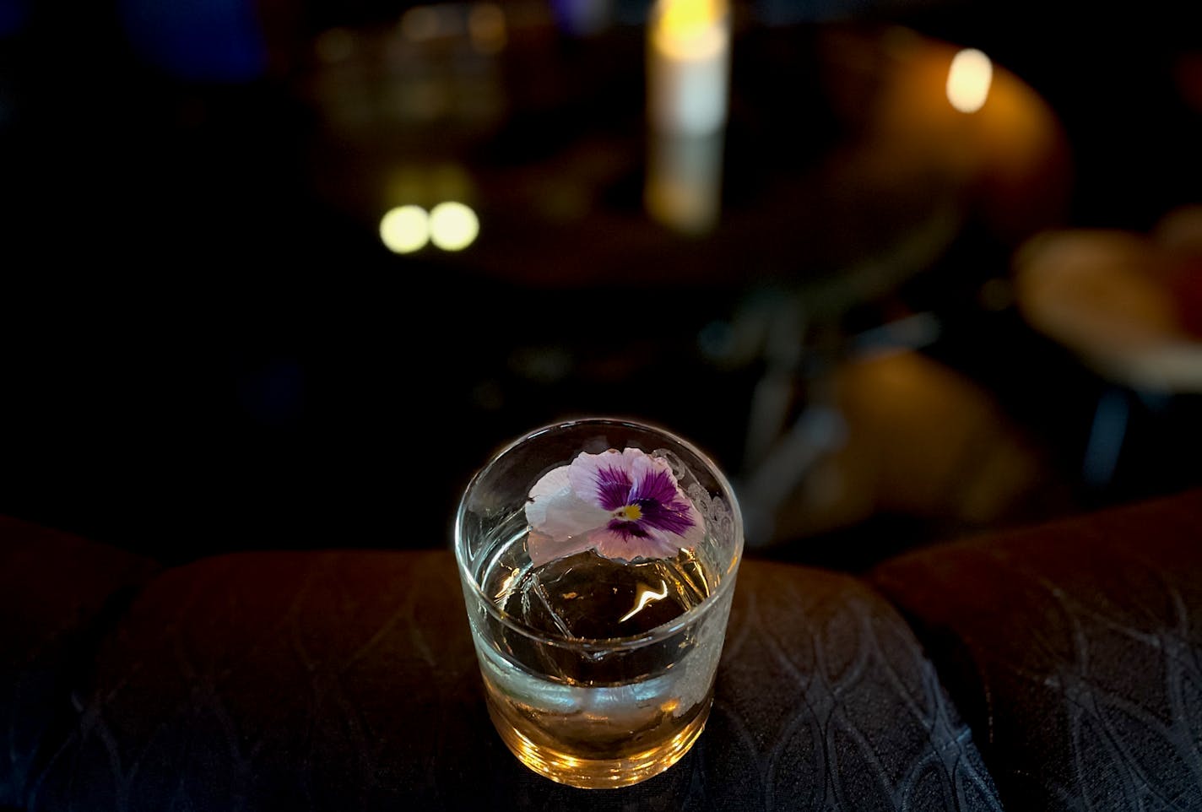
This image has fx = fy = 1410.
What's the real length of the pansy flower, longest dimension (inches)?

2.0

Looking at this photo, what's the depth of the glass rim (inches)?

15.5

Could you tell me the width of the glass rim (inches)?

3.2

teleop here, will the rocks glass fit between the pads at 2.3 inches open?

No

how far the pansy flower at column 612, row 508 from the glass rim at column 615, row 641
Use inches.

1.9

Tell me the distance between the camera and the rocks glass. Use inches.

17.2

